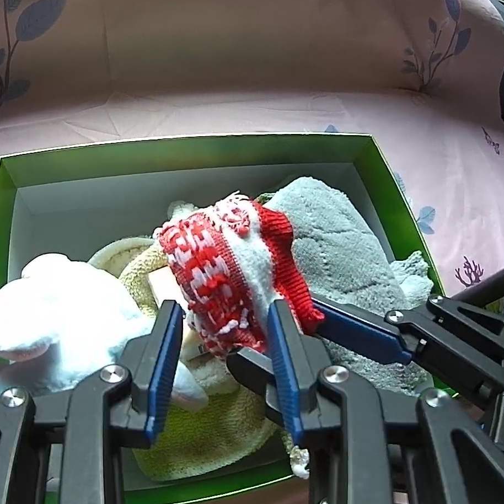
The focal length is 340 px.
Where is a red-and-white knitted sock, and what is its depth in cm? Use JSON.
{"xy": [230, 261], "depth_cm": 12.1}
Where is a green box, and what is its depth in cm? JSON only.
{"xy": [71, 199], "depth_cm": 22.9}
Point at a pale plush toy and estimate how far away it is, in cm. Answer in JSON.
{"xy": [62, 321], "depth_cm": 11.4}
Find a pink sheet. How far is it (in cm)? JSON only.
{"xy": [157, 7], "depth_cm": 29.6}
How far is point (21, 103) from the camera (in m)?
0.295
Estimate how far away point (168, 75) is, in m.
0.351
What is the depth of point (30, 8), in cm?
24.6
